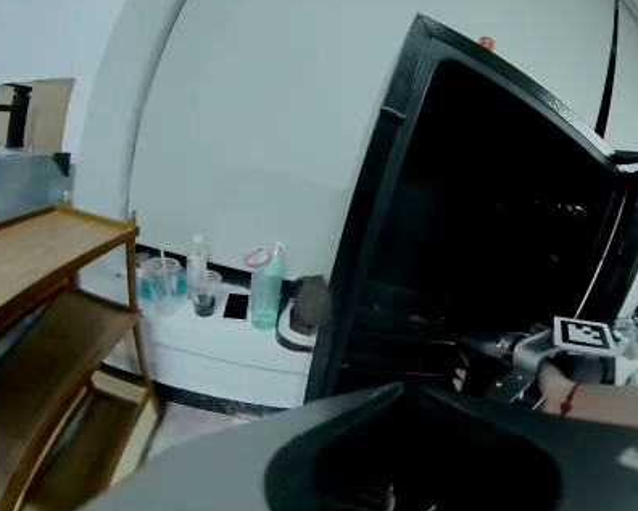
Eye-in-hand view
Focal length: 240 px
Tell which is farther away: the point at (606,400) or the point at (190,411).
The point at (190,411).

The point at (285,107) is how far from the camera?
27.8 in.

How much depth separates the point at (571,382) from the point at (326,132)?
23.4 in.

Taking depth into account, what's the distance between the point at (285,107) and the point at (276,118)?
1.7 in.

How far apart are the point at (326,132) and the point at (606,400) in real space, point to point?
32.6 in.

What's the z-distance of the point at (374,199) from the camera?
8.4 in.

